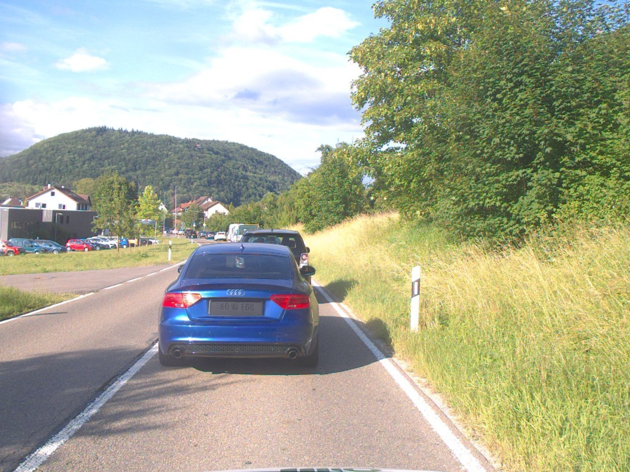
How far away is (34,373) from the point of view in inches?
262

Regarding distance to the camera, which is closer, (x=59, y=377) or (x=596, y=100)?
(x=59, y=377)

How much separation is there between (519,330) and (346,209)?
4903cm

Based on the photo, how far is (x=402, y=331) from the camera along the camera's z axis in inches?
377

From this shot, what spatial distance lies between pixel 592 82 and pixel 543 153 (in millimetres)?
1965

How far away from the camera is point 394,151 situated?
27.2 metres

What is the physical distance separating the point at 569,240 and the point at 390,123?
14756 millimetres

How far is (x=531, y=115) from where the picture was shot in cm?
1579

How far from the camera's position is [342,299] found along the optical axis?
15.6 m

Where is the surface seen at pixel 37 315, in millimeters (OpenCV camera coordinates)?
(-4939, 1356, 11208)

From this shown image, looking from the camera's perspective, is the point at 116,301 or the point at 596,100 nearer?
the point at 116,301

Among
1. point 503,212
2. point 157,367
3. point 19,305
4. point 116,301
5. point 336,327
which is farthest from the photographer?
point 503,212

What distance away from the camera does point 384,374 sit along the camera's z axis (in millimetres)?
7135

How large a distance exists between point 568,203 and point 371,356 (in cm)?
974

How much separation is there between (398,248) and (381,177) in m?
4.46

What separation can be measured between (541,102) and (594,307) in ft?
32.5

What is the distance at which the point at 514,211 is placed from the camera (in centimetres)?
1706

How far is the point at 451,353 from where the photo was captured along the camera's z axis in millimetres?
7623

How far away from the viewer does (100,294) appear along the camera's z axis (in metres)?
15.6

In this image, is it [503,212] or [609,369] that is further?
[503,212]

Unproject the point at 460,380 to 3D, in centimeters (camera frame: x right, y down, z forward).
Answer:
(142, 134, 626)

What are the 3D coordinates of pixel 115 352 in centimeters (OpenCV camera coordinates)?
(-258, 144, 815)

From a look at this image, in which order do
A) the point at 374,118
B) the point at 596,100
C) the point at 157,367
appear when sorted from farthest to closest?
the point at 374,118
the point at 596,100
the point at 157,367
